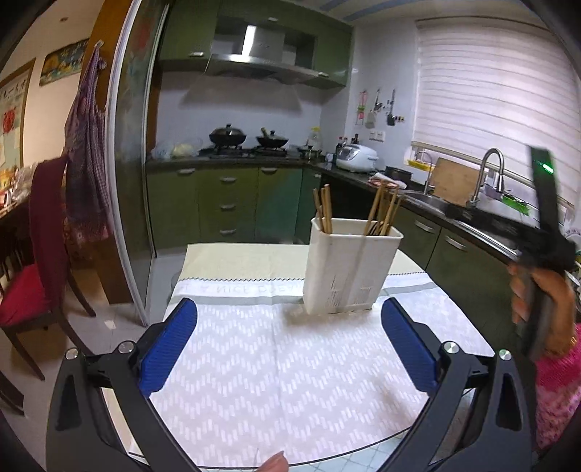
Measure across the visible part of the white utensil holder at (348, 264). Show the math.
Real span ≈ 16.4 cm
Edges: (347, 311), (358, 219)
Span in the image = √((358 - 347)² + (311 - 219)²) = 93 px
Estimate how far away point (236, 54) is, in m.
1.565
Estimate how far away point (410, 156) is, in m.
1.499
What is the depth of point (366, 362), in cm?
28.8
